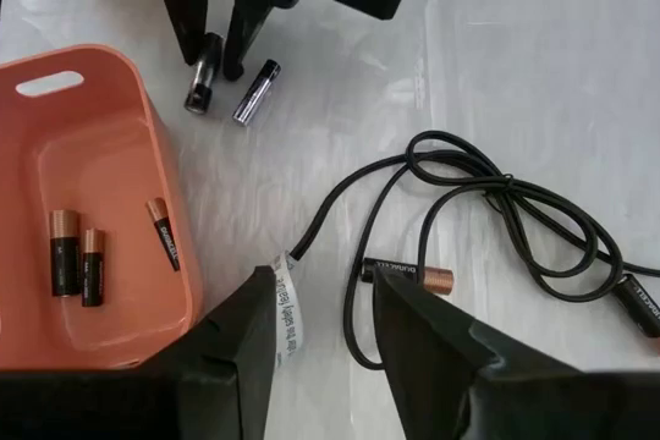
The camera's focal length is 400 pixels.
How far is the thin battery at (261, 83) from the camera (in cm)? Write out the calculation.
True size ~ 4.5 cm
Opposite edges: (238, 123), (275, 61)
Size in the image = sqrt((275 - 238)**2 + (123 - 61)**2) = 72 px
Depth = focal length * true size / size in the image = 400 * 4.5 / 72 = 25.0 cm
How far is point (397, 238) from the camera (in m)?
0.234
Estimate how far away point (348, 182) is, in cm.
23.8
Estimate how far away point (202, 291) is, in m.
0.224
